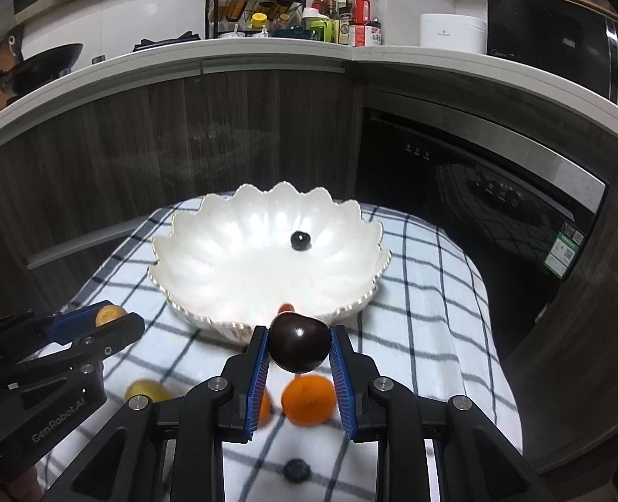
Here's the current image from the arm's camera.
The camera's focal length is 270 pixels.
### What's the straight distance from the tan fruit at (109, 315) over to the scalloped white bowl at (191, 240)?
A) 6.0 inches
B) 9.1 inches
B)

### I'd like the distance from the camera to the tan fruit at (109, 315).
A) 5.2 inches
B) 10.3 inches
A)

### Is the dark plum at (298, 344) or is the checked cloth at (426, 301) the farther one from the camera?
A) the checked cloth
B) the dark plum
A)

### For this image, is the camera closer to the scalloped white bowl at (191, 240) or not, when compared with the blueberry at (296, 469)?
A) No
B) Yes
A)

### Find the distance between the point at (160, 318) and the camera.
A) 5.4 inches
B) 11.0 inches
B)

